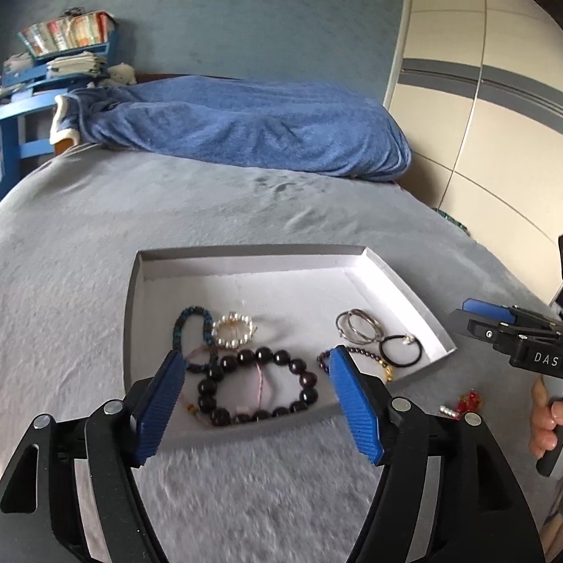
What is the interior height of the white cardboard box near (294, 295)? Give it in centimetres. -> 3.2 cm
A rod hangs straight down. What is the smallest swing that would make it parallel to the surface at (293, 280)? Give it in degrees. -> 87 degrees
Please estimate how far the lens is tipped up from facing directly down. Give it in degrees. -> 55 degrees
